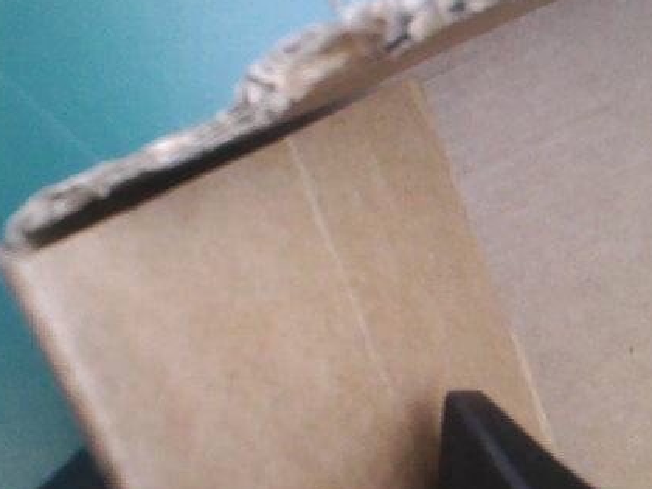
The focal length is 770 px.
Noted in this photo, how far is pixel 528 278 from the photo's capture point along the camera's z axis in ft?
0.668

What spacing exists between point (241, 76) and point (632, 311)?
12.2cm

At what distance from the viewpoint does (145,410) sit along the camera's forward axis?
7.8 cm

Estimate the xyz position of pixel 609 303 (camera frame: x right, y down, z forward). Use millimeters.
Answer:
(74, 16, 206)

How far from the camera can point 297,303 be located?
108mm

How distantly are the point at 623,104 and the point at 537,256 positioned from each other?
4.6 cm

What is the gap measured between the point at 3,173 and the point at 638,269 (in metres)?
0.173

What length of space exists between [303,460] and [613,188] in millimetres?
139

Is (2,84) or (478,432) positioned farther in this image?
(2,84)

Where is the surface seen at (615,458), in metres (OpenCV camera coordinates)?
(0.076, 0.057, 0.207)

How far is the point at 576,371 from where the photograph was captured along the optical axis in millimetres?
206

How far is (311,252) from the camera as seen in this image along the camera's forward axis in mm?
116

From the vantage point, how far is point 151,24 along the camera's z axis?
21.1cm

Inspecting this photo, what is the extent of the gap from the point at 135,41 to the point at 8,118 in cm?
4.1

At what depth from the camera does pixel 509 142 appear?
20.3cm

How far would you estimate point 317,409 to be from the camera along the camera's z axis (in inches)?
4.15

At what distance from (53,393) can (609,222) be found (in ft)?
0.515

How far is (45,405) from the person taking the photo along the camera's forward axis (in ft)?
0.691

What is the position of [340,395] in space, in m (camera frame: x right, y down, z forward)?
(0.002, 0.022, 0.112)

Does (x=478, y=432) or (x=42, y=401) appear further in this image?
(x=42, y=401)

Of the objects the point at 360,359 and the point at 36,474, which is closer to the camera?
the point at 360,359
